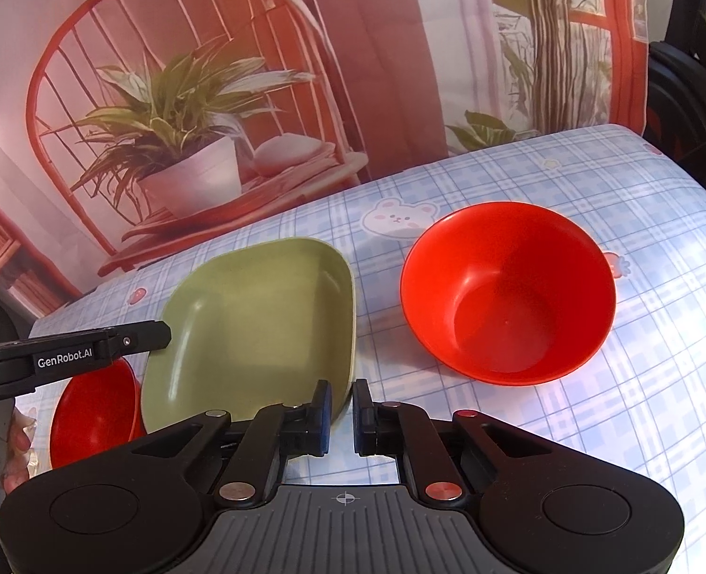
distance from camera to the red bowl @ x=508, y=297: 0.211 m
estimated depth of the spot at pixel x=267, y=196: 0.445 m
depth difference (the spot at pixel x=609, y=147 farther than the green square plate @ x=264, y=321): 0.076 m
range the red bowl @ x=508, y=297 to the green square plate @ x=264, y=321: 0.154 m
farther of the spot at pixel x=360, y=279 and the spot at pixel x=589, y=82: The spot at pixel x=589, y=82
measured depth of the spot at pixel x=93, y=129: 0.311 m
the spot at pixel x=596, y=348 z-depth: 0.128 m
